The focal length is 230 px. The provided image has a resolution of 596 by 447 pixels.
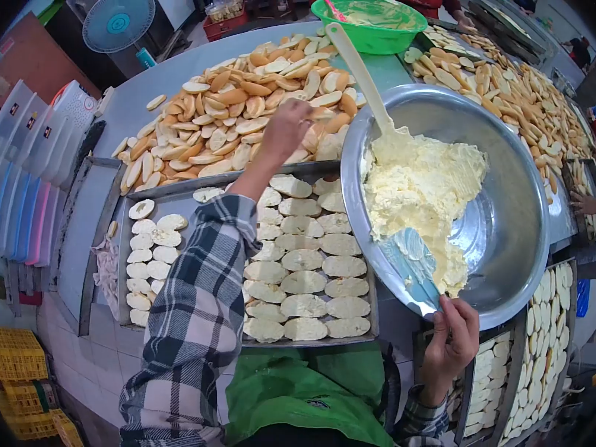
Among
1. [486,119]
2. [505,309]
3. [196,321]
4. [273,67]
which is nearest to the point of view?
[196,321]

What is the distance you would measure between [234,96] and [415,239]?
54.2 centimetres

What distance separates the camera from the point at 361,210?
32.4 centimetres

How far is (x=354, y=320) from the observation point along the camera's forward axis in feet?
1.325

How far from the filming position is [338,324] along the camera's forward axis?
40.6 cm

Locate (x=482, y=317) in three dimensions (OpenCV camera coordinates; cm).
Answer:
(28.4, 14.4, 24.5)

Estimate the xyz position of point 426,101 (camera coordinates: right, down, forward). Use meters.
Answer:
(0.268, -0.259, 0.377)

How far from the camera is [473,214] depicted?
1.471ft

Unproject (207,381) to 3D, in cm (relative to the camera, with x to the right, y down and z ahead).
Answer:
(-9.6, 16.7, 18.6)

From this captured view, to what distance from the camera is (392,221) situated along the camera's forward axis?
17.58 inches

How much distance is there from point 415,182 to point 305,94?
36.8 cm

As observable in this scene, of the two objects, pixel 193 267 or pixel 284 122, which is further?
pixel 284 122

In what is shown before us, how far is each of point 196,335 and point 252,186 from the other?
22.3 cm

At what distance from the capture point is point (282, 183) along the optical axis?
0.488 metres

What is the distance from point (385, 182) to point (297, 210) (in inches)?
7.58

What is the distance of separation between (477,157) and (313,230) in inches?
17.52

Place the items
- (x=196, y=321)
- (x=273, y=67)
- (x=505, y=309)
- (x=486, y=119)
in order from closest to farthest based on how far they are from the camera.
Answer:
1. (x=196, y=321)
2. (x=505, y=309)
3. (x=486, y=119)
4. (x=273, y=67)

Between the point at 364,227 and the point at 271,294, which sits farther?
the point at 271,294

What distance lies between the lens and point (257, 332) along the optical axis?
0.412 metres

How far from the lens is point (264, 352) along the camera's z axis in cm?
46.3

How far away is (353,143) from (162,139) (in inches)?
21.20

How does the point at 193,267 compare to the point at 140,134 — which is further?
the point at 140,134

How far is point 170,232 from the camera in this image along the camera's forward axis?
0.499 meters
